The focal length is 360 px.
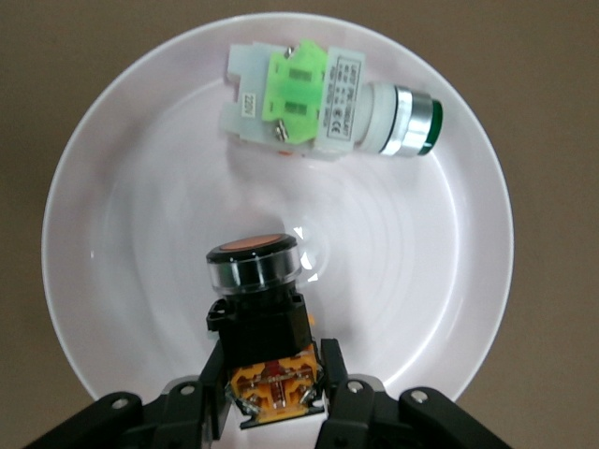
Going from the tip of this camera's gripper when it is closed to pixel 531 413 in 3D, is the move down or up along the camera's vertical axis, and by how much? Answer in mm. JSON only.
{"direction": "down", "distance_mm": 35}

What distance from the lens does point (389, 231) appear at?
0.16 m

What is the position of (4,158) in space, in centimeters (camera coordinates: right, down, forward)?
(-11.7, -2.6, 14.1)

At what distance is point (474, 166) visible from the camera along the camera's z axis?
156 millimetres

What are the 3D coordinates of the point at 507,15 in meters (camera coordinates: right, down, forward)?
(0.096, -0.098, 0.167)

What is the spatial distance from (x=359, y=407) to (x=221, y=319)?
0.178ft

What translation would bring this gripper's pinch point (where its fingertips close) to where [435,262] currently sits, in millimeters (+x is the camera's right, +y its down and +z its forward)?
(72, -43, 1)

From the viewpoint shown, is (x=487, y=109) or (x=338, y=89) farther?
(x=487, y=109)

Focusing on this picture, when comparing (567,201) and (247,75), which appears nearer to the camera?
(247,75)

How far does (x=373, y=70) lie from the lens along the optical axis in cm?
14.6

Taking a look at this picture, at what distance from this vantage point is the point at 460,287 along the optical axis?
0.17 metres

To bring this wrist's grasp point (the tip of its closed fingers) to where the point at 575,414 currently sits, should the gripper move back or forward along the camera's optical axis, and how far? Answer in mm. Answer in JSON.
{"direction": "forward", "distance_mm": 20}

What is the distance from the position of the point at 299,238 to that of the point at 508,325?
0.11 meters

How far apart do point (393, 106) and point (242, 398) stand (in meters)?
0.12

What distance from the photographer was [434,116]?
0.14 m

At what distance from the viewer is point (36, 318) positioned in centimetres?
14.6

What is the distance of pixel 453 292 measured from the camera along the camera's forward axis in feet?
0.54

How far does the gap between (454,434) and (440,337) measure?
0.08 metres

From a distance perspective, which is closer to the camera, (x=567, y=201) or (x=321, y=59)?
(x=321, y=59)

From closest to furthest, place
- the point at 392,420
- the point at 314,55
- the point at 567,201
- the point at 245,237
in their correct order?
the point at 392,420 → the point at 314,55 → the point at 245,237 → the point at 567,201

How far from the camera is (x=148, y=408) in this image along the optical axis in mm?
114

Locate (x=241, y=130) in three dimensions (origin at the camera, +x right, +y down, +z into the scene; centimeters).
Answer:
(-2.3, -3.6, 13.7)

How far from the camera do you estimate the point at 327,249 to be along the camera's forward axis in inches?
6.29

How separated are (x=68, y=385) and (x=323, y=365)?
0.349 ft

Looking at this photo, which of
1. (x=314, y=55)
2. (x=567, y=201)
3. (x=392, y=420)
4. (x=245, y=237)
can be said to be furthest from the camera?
(x=567, y=201)

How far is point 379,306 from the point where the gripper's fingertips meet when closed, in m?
0.05

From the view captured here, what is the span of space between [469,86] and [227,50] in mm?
110
